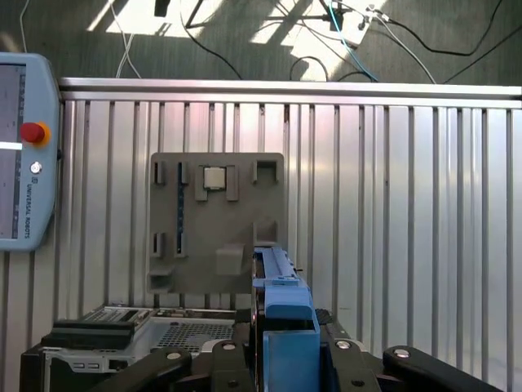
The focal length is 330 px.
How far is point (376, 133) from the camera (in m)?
0.52
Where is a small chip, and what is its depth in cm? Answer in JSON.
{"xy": [214, 177], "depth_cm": 49.5}
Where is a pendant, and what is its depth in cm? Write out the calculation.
Pixel: (20, 156)
Edge pixels: (30, 54), (30, 251)
Span in pixels = 251 - 54 = 197 px
Real span ≈ 29.4 cm
Distance from the camera = focal length * real span / span in pixels = 330 * 29.4 / 197 = 49.2 cm
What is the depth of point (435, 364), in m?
0.10
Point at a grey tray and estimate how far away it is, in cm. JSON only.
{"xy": [196, 244], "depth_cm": 49.9}
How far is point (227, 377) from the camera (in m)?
0.09
